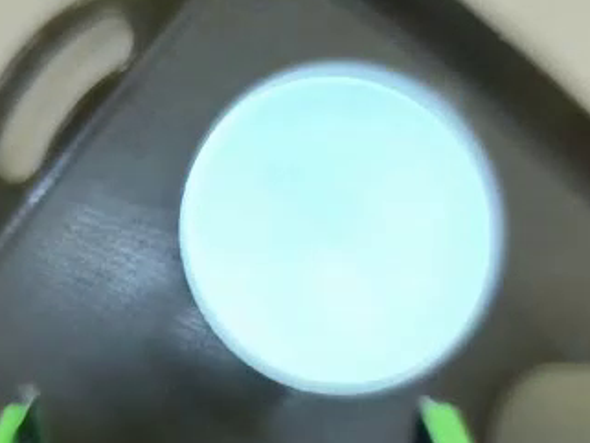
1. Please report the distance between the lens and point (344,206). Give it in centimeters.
23.1 cm
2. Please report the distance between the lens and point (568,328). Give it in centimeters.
30.4 cm
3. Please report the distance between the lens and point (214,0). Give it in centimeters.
28.6 cm
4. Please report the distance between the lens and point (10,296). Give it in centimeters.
25.4 cm
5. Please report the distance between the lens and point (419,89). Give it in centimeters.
30.0 cm
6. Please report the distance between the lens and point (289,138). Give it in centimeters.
23.0 cm
